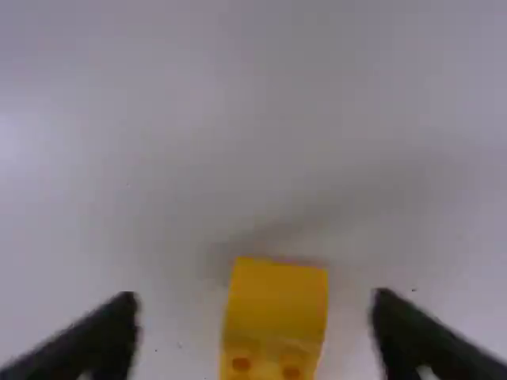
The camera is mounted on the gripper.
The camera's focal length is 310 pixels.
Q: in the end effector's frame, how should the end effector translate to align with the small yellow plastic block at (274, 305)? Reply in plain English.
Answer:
The alignment correction needed for the small yellow plastic block at (274, 305) in the tool frame is 0.5 centimeters to the right and 0.3 centimeters up.
